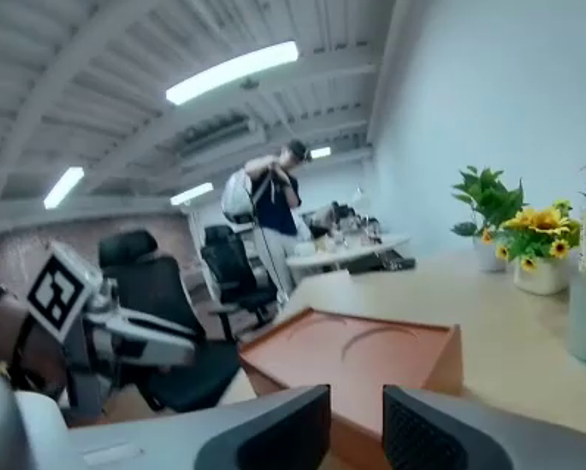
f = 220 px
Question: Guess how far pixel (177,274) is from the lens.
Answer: 141.5 centimeters

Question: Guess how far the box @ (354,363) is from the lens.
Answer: 18.7 centimeters

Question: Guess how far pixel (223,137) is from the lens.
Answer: 419.2 centimeters

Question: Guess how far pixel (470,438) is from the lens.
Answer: 3.3 centimeters

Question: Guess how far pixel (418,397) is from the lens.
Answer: 6.8 centimeters

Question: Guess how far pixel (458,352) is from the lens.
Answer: 15.8 centimeters

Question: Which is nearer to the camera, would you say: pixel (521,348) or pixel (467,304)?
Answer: pixel (521,348)

